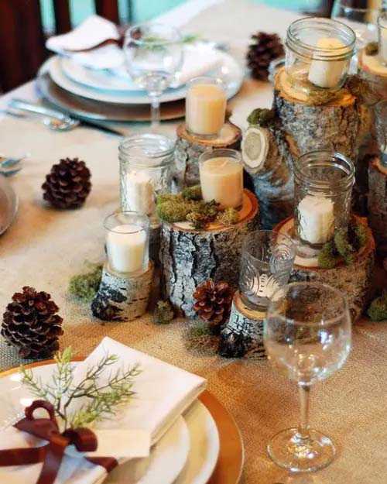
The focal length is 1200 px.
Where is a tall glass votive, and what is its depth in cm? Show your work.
Position in the image: (321, 195)
Edge pixels: (313, 248), (328, 149)
Span in the image = √((328 - 313)² + (248 - 149)²) = 100 px
True span ≈ 11.3 cm
Depth = focal length × true span / span in the image = 1200 × 11.3 / 100 = 135.6 cm
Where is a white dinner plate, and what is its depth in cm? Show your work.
Position in the image: (138, 96)
Edge pixels: (39, 71), (241, 82)
Span in the image = √((241 - 39)² + (82 - 71)²) = 202 px
True span ≈ 30.6 cm
Depth = focal length × true span / span in the image = 1200 × 30.6 / 202 = 181.8 cm
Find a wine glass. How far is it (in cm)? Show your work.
Position in the image: (306, 362)
Edge pixels: (299, 471), (310, 282)
Span in the image = √((310 - 299)² + (471 - 282)²) = 189 px
True span ≈ 18.2 cm
Depth = focal length × true span / span in the image = 1200 × 18.2 / 189 = 115.6 cm
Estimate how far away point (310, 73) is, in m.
1.414
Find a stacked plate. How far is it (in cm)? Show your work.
Position in the image: (118, 90)
Edge pixels: (41, 90), (239, 87)
Span in the image = √((239 - 41)² + (90 - 87)²) = 198 px
True span ≈ 29.7 cm
Depth = focal length × true span / span in the image = 1200 × 29.7 / 198 = 180.0 cm
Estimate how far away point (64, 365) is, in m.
1.212
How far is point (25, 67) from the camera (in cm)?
244.7
